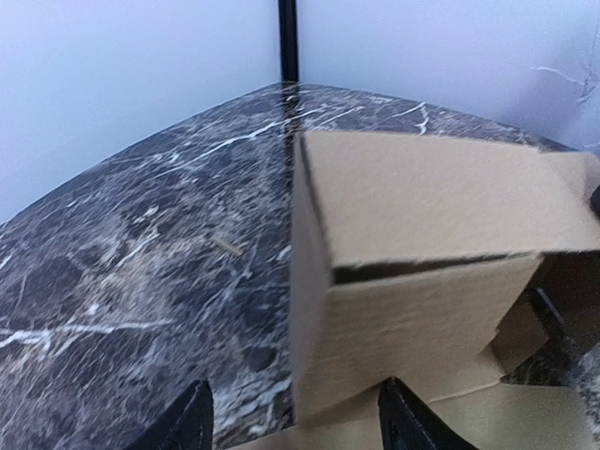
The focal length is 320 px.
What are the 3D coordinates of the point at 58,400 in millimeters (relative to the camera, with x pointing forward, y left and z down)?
(127, 129, 96)

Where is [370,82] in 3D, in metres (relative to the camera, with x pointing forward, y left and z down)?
(0.599, -0.160, -0.294)

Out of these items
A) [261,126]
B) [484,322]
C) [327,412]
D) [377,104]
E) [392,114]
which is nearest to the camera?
[484,322]

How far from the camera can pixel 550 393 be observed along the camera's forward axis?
11.8 cm

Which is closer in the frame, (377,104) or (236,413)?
(236,413)

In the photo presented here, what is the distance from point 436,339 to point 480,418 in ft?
0.272

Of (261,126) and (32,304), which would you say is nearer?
(32,304)

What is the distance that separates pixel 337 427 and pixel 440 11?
2.022ft

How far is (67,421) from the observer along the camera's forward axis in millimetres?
118

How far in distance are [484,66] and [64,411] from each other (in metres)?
0.678

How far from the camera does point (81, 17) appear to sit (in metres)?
0.287

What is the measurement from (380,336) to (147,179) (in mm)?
300

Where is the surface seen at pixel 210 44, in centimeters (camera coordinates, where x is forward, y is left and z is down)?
(48.0, 14.0, -31.2)

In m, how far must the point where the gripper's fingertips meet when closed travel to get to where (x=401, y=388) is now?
0.032

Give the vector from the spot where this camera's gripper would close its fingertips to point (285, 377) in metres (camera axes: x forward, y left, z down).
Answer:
(0.055, 0.006, 0.020)

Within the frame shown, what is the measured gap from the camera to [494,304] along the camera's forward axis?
0.077m

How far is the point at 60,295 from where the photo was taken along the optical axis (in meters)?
0.188

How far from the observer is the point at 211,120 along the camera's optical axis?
17.41 inches

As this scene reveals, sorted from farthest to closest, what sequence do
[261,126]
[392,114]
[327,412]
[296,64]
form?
[296,64] → [392,114] → [261,126] → [327,412]

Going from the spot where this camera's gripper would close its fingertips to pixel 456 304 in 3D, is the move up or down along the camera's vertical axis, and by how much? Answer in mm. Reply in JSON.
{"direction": "up", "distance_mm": 34}

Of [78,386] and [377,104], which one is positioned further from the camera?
[377,104]

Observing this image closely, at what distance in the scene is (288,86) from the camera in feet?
1.908

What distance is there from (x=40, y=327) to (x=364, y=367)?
207 mm

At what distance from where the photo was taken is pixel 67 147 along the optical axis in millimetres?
339

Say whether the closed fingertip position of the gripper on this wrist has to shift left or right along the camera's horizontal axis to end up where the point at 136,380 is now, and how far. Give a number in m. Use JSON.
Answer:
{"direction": "left", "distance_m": 0.085}

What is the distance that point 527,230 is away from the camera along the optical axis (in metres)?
0.072

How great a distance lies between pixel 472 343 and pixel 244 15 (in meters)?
0.630
